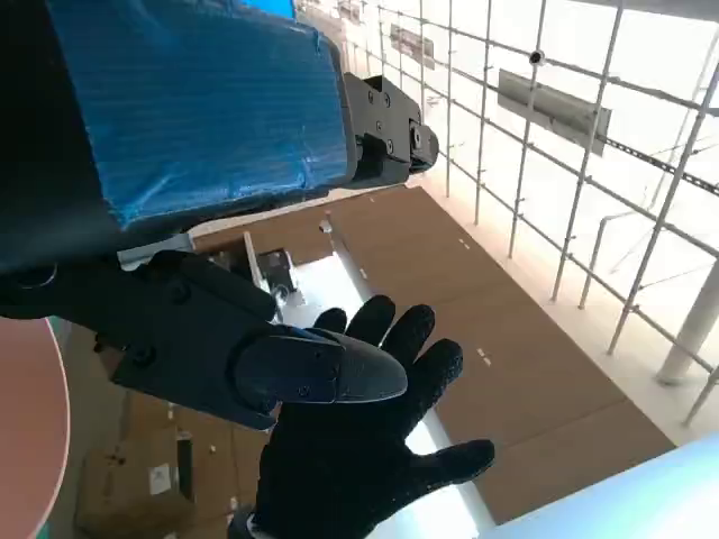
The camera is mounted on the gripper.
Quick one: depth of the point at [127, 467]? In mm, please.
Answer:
1857 mm
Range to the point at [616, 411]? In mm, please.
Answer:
2127 mm
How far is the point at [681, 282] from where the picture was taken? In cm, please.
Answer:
240.4 cm
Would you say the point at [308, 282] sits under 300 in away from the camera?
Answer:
yes
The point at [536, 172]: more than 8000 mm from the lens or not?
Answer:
no
